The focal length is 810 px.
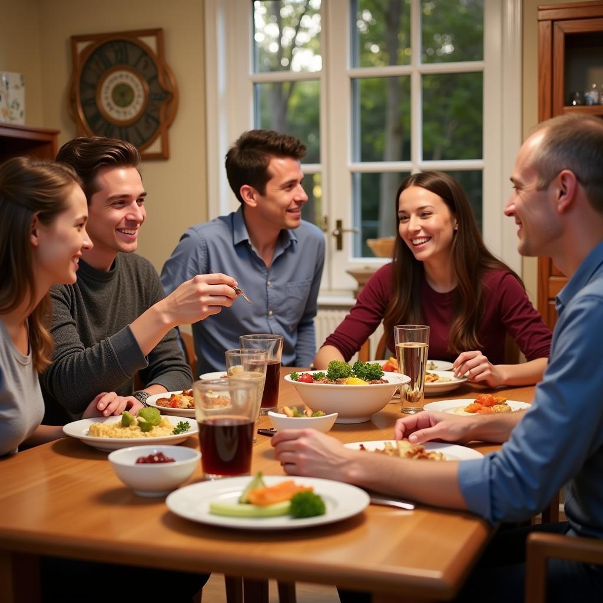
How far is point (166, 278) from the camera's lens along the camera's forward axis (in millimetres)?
2967

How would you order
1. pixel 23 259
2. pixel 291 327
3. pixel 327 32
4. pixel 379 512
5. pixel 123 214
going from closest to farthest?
pixel 379 512 → pixel 23 259 → pixel 123 214 → pixel 291 327 → pixel 327 32

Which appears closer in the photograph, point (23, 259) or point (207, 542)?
point (207, 542)

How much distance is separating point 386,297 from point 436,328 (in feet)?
0.74

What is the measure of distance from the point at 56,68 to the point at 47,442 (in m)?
3.39

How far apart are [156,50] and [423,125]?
1465 mm

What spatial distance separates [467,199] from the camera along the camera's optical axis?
2656 mm

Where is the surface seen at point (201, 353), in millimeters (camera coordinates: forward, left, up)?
(2986, 370, -191)

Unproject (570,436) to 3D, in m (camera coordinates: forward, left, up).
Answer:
(1.16, -0.39, -0.19)

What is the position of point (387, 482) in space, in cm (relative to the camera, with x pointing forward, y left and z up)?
(120, -13, -27)

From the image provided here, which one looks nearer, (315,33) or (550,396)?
(550,396)

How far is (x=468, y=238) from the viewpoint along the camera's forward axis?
2.63 metres

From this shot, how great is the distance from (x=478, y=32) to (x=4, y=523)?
3.49 meters

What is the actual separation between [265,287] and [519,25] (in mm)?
1823

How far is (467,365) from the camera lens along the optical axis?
2.07 m

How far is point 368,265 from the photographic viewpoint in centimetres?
423

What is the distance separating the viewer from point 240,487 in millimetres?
1197

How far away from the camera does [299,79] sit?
168 inches

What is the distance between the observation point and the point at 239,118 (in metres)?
4.37

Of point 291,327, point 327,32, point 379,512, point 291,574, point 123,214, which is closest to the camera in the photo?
point 291,574

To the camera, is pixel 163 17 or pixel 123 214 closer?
pixel 123 214

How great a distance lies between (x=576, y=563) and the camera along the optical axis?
1.30 meters

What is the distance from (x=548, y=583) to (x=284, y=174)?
2046mm
